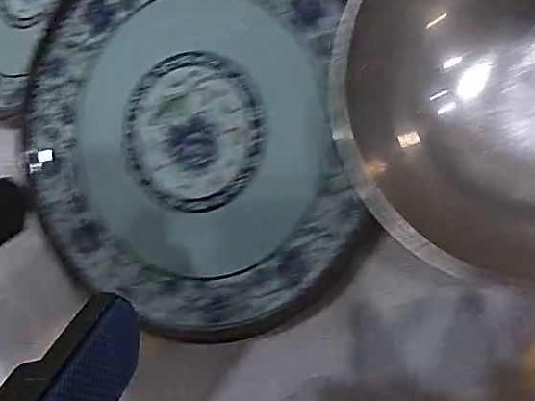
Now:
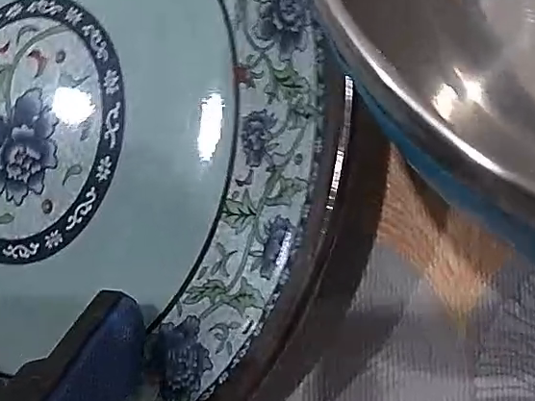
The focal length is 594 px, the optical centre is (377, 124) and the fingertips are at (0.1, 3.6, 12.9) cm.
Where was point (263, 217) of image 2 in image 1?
[345, 194]
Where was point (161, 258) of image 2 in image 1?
[286, 214]
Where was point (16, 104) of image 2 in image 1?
[190, 119]
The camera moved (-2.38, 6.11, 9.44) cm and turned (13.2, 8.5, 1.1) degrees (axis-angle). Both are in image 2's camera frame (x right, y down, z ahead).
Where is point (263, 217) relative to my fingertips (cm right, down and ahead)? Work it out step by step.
Match in image 1: (345, 194)
Lens distortion: small
Corrected for the turn = (345, 194) rotated by (-13.2, -8.5, -1.1) degrees = (253, 344)
Shift in y = 344 - 217 = 127 px
Pixels from centre = 344 - 124 = 220 px
Depth = (focal length × move down - pixels from centre × move ahead) / shift = (594 × 6.11 - 220 × 9.44) / 127 = (3629.34 - 2076.8) / 127 = 1552.54 / 127 = 12.2 cm
Right of the camera = (x - centre x) × depth / focal length = (263 - 377) × 12.2 / 594 = -2.3 cm
Down from the camera = (y - centre y) × depth / focal length = (217 - 124) × 12.2 / 594 = 1.9 cm
From the fingertips = (right, down, depth) - fingertips = (-2.3, 1.9, 12.2) - (0.1, 3.6, 12.9) = (-2.4, -1.7, -0.7) cm
Would closing now pinch that exact spot? no
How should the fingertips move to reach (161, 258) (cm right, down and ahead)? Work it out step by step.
Match in image 1: (286, 214)
Lens distortion: noticeable, but triangulation still works here
Corrected for the turn = (286, 214) rotated by (-13.2, -8.5, -1.1) degrees = (187, 371)
Shift in y = 371 - 258 = 113 px
Pixels from centre = 371 - 124 = 247 px
Depth = (focal length × move down - pixels from centre × move ahead) / shift = (594 × 6.11 - 247 × 9.44) / 113 = (3629.34 - 2331.68) / 113 = 1297.66 / 113 = 11.5 cm
Right of the camera ≈ -4.5 cm
Down from the camera ≈ 2.8 cm
From the fingertips = (right, down, depth) - fingertips = (-4.5, 2.8, 11.5) - (0.1, 3.6, 12.9) = (-4.6, -0.8, -1.4) cm
Would closing now pinch that exact spot? maybe
